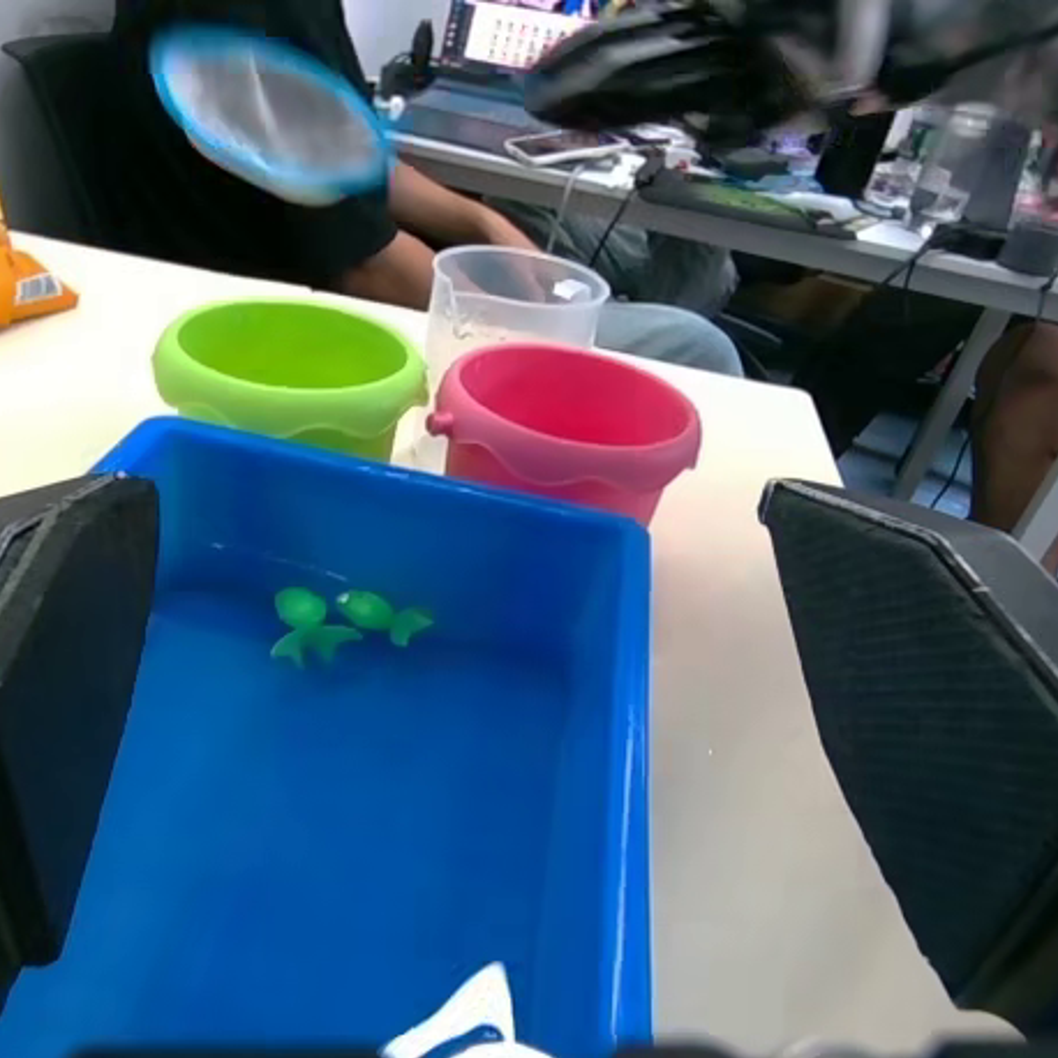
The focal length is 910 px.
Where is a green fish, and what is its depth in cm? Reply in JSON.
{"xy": [363, 611], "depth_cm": 35.5}
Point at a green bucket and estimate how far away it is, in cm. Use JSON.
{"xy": [257, 347], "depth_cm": 44.3}
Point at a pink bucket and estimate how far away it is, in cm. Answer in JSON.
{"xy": [513, 428], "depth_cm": 35.8}
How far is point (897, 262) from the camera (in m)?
1.113
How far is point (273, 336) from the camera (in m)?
0.445
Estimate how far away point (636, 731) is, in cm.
24.9
